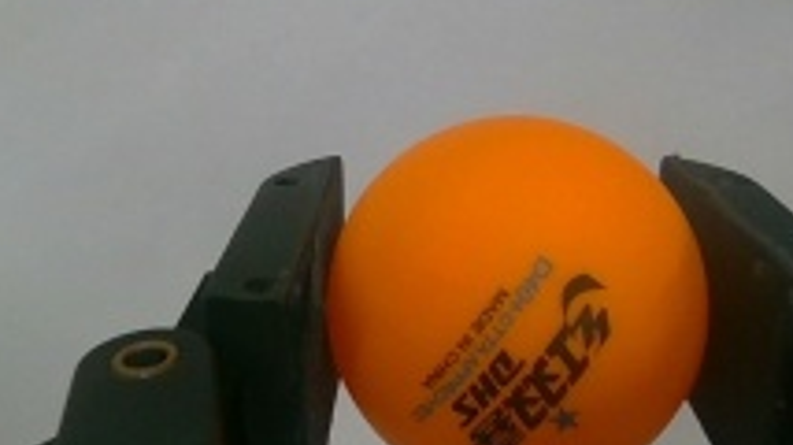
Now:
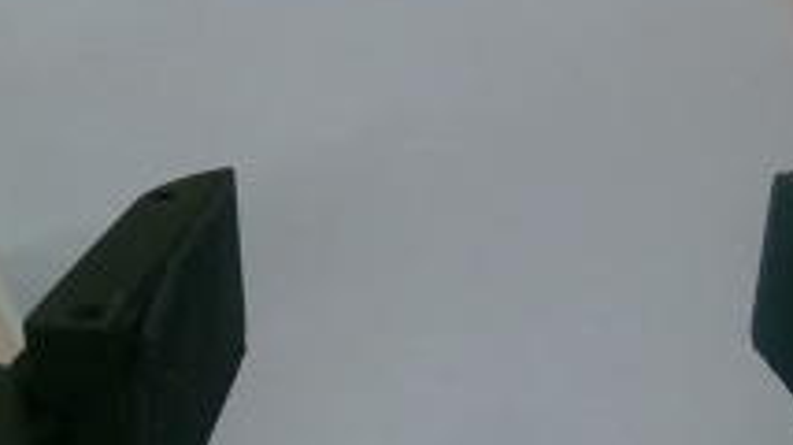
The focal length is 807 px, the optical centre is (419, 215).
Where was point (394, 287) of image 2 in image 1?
[8, 34]
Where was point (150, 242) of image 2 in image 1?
on the gripper
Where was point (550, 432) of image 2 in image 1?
[188, 147]
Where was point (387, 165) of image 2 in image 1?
out of view
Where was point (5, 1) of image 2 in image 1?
out of view
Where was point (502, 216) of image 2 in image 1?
out of view
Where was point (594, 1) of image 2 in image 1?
out of view
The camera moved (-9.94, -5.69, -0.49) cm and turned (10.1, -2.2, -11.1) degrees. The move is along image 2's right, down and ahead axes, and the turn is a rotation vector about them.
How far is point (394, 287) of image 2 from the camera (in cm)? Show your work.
Match in image 1: (8, 34)
Lens distortion: small
With the camera's turn undone = (8, 34) rotated by (-10.1, 2.2, 11.1) degrees = (85, 112)
Parallax in x = 85 - 394 = -309 px
Pixels from centre = 85 - 419 = -334 px
Depth = (focal length · move right - pixels from centre · move ahead) / parallax = (807 · (-9.94) - (-334) · (-0.49)) / (-309) = (-8021.58 - 163.66) / (-309) = -8185.24 / (-309) = 26.5 cm
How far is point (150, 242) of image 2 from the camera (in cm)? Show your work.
Match in image 1: it moves with the camera, so can't triangulate
Estimated depth ≈ 8.4 cm
